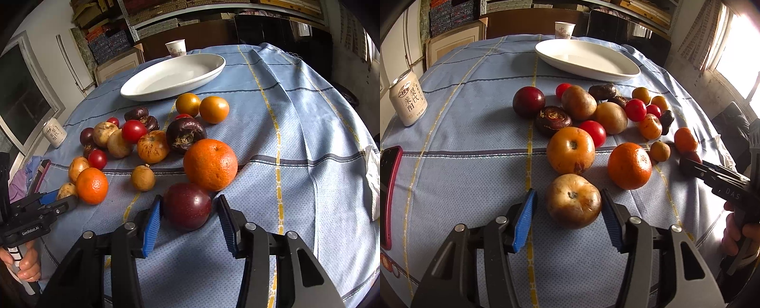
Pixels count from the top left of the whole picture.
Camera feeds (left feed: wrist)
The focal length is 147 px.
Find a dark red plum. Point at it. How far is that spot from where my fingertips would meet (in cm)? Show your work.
Where the fingertips would meet: pixel (192, 201), depth: about 12.9 cm
Dark red plum: pixel (187, 206), depth: about 10.0 cm
Ahead = object depth - fingertip depth = 10.0 - 12.9 = -2.9 cm
Right of the fingertips: about -0.3 cm
Down from the fingertips: about -0.5 cm
Total distance = sqrt(ahead^2 + right^2 + down^2) = sqrt((-2.9)^2 + (-0.3)^2 + (-0.5)^2) = 3.0 cm
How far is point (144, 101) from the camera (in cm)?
25.1
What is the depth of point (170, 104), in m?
0.252
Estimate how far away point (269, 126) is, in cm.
16.0
